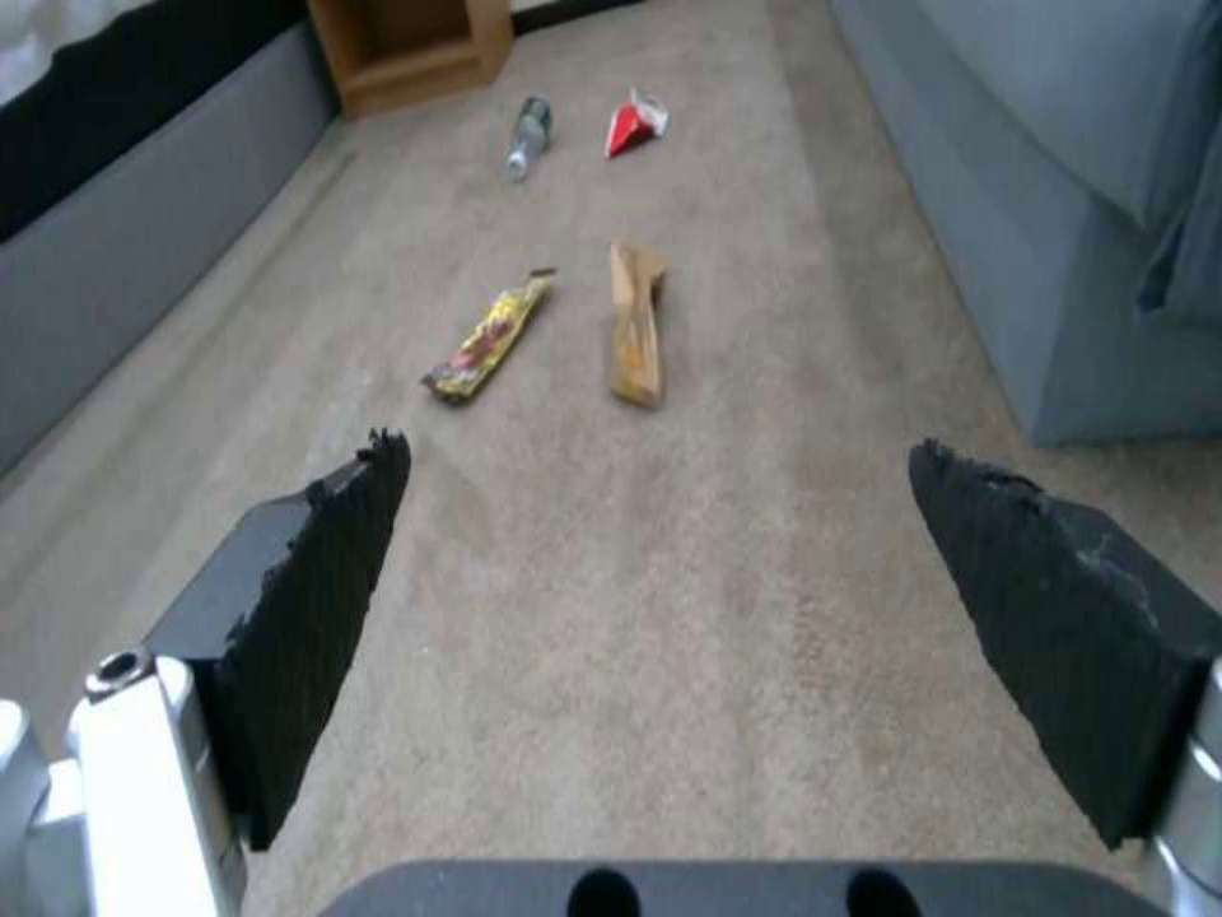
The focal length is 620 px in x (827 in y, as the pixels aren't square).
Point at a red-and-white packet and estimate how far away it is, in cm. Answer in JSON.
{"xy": [642, 119], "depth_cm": 110.0}
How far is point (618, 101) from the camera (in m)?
1.264
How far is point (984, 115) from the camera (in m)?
0.546
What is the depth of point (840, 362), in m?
0.640
